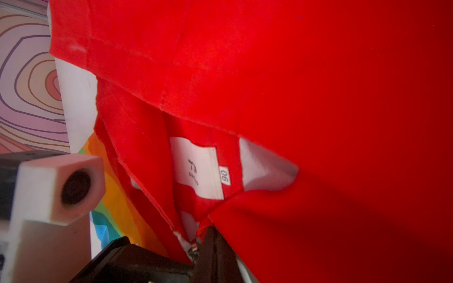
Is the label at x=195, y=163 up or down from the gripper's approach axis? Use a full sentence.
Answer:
In the end effector's frame, the vertical direction toward the label at x=195, y=163 is up.
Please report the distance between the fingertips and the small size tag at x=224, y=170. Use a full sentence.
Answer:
The small size tag at x=224, y=170 is located 1.4 inches from the end effector's fingertips.
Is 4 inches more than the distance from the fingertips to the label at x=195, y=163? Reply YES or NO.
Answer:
YES
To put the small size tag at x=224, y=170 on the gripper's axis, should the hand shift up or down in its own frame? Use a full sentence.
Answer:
To aim directly at the small size tag at x=224, y=170, the end effector must shift, in its own frame, up.
